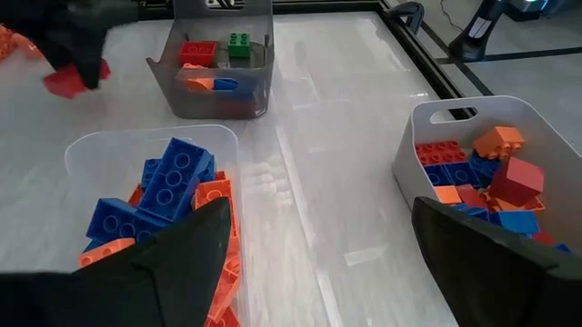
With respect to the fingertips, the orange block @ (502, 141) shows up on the right side of the frame.
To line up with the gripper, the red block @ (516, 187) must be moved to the left in this image.
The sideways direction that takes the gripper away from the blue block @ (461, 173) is left.
